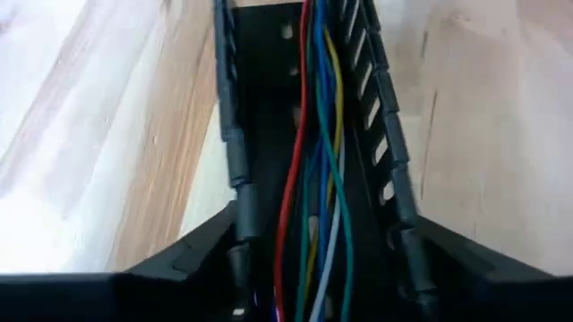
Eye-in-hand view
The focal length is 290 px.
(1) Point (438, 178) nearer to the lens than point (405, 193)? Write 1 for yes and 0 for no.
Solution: 0
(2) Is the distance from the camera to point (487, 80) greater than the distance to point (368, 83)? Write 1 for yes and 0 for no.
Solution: 1
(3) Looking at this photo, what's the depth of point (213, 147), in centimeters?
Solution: approx. 15.2 centimeters
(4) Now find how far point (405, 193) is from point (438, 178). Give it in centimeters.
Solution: approx. 6.2 centimeters
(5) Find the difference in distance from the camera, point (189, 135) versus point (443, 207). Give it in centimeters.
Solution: approx. 2.2 centimeters
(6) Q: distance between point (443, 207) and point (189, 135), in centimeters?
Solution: approx. 13.1 centimeters
